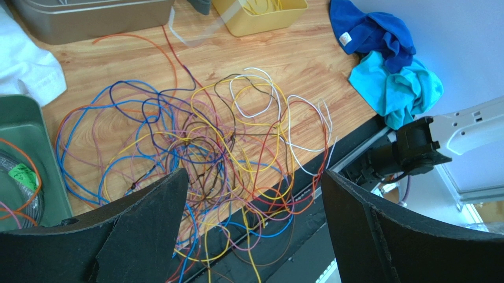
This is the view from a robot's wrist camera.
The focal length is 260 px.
**Question:** Please report the left/right offset of the green tray located at (23, 130) from the gripper. Measure in cm.
**Answer:** left by 24.5

**Question:** Along the approach axis only, how far from the fingertips to the green tray located at (23, 130)? Measure in cm.
**Answer:** 9.9

